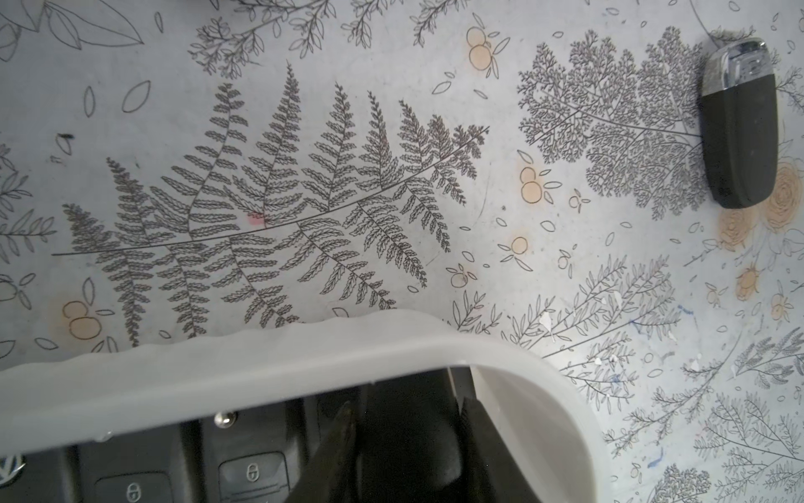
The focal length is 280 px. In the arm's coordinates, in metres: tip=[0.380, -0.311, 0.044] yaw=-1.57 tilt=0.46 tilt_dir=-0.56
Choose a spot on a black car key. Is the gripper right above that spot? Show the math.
Black car key: at (408, 444)
Where the gripper would land: (406, 413)
Gap right in the picture ≈ -0.005 m
Gap up in the picture ≈ 0.007 m, ignoring height (the point only appears below the landing spot because of the viewpoint)
Picture right, in the arm's axes = (cos(yaw), sin(yaw)) = (cos(-1.57), sin(-1.57)) = (0.001, -1.000)
Picture up, in the arm's axes = (-sin(yaw), cos(yaw)) = (1.000, 0.001)
Move = gap right × picture right + gap up × picture up = -0.005 × (0.001, -1.000) + 0.007 × (1.000, 0.001) = (0.007, 0.005) m
New position = tip + move = (0.380, -0.311) + (0.007, 0.005) = (0.387, -0.306) m
Length of the move = √(0.007² + 0.005²) = 0.009 m
Lined up (within 0.02 m)? 0.009 < 0.02, so yes
